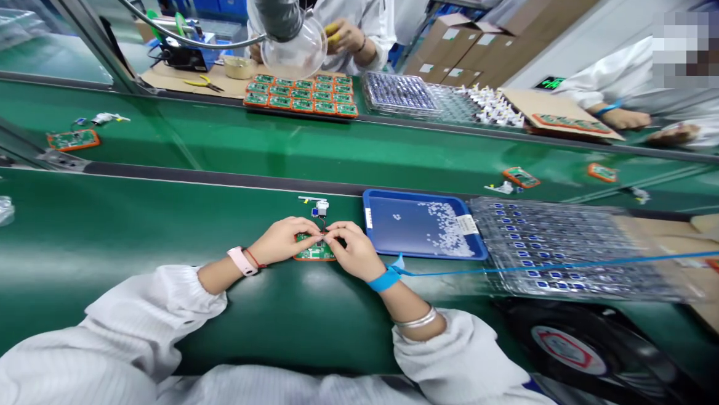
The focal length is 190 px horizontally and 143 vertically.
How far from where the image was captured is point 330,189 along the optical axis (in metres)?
0.406

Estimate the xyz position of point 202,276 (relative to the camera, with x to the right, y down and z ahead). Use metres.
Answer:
(-0.190, 0.122, 0.190)

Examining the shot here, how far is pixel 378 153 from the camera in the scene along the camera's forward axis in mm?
561

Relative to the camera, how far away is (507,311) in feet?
1.239

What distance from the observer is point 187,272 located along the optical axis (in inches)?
7.36

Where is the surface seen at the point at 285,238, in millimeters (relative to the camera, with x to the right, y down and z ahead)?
(-104, 69, 256)

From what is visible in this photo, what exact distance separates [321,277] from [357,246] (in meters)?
0.096

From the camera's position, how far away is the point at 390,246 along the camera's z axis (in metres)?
0.373

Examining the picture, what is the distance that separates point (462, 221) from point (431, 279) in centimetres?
17.2

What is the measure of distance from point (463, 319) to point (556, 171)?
9.530ft

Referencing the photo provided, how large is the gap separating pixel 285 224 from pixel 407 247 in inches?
9.31

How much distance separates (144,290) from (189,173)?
28.0 centimetres

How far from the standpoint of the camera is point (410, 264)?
1.239 ft

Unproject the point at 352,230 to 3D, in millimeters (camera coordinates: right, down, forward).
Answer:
(-12, 59, 314)

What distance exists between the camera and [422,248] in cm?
40.0

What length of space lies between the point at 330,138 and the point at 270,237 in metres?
0.505

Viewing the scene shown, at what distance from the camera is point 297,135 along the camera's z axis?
69.0 centimetres

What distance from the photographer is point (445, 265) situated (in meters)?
0.399
